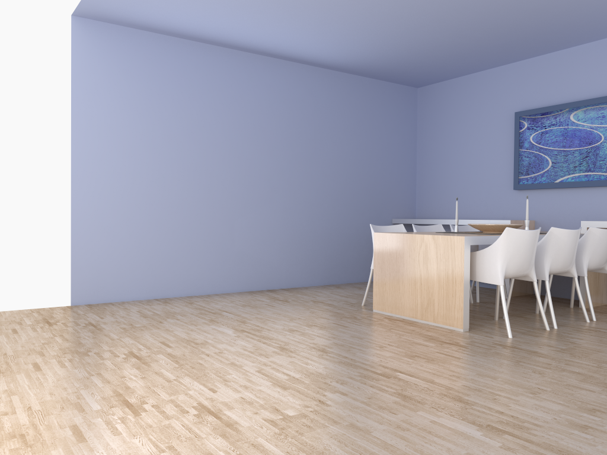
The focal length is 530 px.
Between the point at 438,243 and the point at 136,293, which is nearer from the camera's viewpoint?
the point at 438,243

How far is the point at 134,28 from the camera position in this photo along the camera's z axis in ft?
17.0

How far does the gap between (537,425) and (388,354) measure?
1.19 m

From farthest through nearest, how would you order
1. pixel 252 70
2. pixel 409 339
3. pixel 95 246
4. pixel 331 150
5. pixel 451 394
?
1. pixel 331 150
2. pixel 252 70
3. pixel 95 246
4. pixel 409 339
5. pixel 451 394

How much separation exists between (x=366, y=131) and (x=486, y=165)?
5.19 ft

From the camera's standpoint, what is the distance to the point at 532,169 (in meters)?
5.93

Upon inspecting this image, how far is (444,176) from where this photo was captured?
7.05 metres

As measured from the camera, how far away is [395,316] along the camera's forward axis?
4.53 m

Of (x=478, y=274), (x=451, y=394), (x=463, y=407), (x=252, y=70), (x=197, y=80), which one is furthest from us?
(x=252, y=70)

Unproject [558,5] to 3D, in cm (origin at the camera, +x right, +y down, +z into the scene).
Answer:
(220, -191, 453)

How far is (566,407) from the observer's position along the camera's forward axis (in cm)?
238

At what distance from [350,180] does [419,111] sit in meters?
1.59

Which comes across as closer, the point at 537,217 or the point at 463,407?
the point at 463,407

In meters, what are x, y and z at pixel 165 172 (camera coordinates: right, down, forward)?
(-1.42, -0.57, 5.40)

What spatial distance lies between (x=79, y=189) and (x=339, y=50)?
310 cm

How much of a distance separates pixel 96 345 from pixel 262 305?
1.85 meters

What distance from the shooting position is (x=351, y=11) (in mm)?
4705

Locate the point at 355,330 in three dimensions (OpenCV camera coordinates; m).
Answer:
(0.39, 0.78, 3.94)

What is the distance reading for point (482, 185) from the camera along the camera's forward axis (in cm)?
656

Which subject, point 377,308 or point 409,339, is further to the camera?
point 377,308

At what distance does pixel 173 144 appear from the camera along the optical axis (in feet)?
17.9

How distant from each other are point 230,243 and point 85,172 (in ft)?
5.50

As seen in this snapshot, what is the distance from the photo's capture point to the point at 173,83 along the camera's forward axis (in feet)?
17.8
